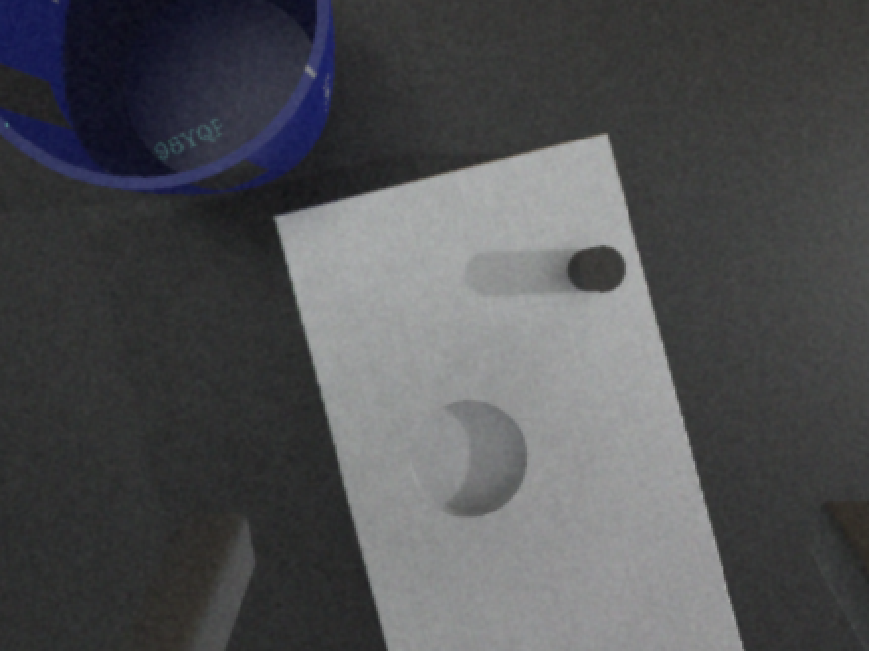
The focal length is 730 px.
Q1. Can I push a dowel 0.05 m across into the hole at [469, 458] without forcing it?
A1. No.

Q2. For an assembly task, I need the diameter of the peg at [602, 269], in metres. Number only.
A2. 0.01

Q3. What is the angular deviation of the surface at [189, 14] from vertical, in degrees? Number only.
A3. 90

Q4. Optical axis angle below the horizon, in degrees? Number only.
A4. 87

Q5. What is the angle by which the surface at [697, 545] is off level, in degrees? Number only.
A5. 0

